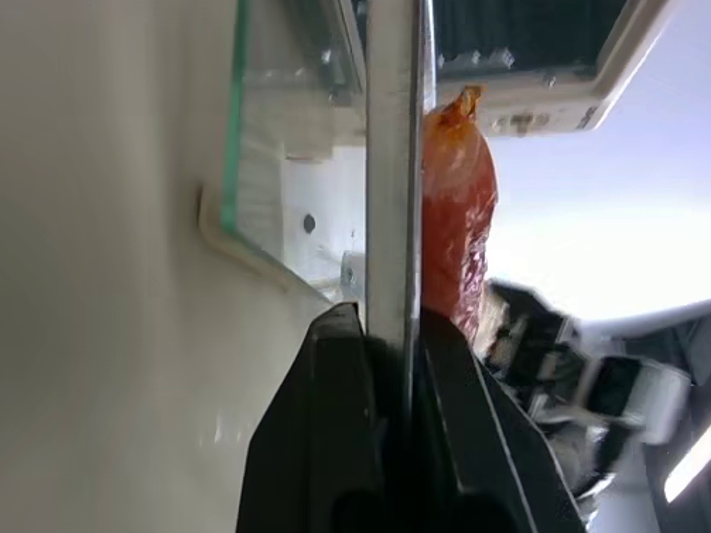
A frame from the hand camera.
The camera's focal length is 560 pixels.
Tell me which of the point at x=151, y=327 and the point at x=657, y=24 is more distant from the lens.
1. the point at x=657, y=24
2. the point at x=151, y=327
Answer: 1
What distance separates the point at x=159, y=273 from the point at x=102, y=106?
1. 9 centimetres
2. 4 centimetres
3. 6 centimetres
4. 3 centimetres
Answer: 2
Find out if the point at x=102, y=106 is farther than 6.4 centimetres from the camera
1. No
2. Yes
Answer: 2
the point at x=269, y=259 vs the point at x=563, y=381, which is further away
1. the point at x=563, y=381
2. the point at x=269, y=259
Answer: 1
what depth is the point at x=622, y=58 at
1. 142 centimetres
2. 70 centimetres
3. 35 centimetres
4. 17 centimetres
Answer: 3
